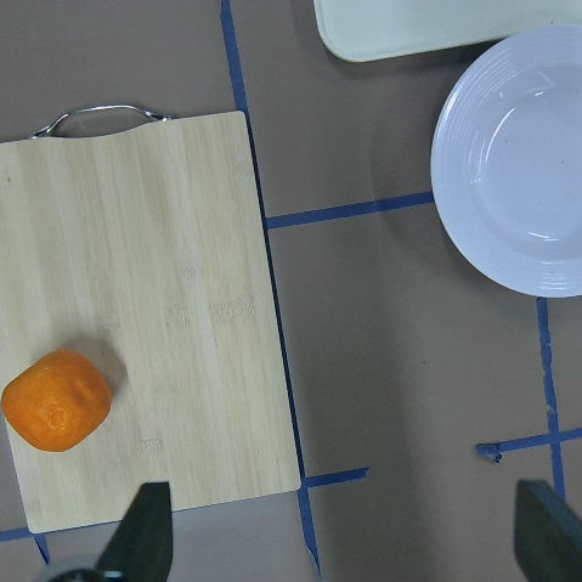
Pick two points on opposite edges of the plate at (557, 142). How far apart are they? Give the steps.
Physical size ≈ 21.9 cm
Opposite edges: (555, 26), (555, 295)
Apparent size = 295 - 26 = 269 px
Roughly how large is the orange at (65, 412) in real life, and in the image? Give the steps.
Physical size ≈ 6.7 cm
Opposite edges: (29, 368), (86, 436)
Apparent size = √((86 - 29)² + (436 - 368)²) = 89 px
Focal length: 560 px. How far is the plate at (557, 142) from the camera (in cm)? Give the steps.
Depth = focal length · physical size / apparent size = 560 · 21.9 / 269 = 45.6 cm
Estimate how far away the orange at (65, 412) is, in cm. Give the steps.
Depth = focal length · physical size / apparent size = 560 · 6.7 / 89 = 42.2 cm
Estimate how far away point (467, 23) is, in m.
0.476
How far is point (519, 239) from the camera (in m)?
0.489
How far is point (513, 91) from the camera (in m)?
0.468
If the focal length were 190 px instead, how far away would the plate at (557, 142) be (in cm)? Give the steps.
Depth = focal length · physical size / apparent size = 190 · 21.9 / 269 = 15.5 cm
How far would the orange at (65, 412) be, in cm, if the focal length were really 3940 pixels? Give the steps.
Depth = focal length · physical size / apparent size = 3940 · 6.7 / 89 = 296.6 cm
